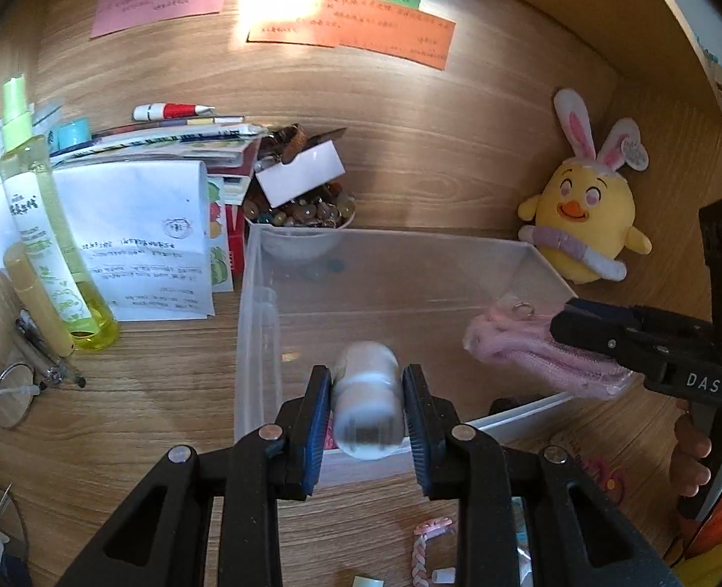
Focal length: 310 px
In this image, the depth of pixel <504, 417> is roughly 0.123 m.
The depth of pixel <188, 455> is 0.065 m.
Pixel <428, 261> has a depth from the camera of 0.254 m.
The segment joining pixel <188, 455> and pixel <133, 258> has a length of 0.171 m.
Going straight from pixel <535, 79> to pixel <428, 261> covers 0.305 m.
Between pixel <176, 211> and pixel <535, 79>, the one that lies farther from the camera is pixel <535, 79>.
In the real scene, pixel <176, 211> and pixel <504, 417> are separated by 0.209 m, point to point.
